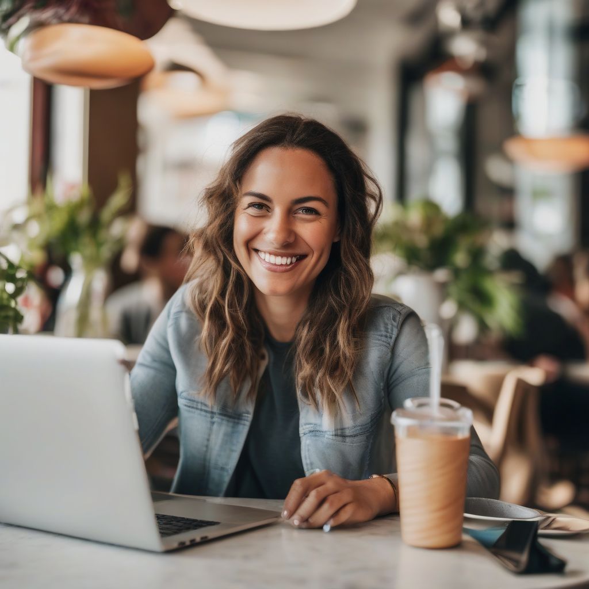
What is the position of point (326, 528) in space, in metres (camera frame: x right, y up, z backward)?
(0.04, -0.30, -0.98)

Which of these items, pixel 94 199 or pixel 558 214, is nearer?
pixel 94 199

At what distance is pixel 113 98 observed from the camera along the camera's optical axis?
13.3 feet

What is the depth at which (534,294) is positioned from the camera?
4.60 m

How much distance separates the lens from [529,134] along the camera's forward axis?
7184mm

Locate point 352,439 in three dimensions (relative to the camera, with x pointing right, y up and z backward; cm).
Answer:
(10, -26, -135)

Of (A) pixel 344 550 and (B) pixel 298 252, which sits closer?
(A) pixel 344 550

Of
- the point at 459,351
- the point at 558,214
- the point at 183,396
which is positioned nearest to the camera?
the point at 183,396

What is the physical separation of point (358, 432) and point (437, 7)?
537 cm

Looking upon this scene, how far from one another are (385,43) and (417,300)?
4.78 meters

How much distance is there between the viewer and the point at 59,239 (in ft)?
10.5

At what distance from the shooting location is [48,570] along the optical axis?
0.82 metres

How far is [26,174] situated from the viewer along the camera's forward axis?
3848 millimetres

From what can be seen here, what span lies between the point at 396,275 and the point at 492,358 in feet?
6.03

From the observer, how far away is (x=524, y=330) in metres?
4.04

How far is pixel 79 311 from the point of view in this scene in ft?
10.3

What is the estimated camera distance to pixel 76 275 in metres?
3.23

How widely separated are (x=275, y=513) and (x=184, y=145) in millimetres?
7433

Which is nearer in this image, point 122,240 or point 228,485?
point 228,485

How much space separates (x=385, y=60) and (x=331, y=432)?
677cm

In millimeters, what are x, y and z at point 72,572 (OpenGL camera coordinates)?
(-238, -298, -811)

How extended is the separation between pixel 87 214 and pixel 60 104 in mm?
996

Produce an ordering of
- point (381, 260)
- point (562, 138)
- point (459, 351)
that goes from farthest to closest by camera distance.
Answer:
point (562, 138) → point (459, 351) → point (381, 260)
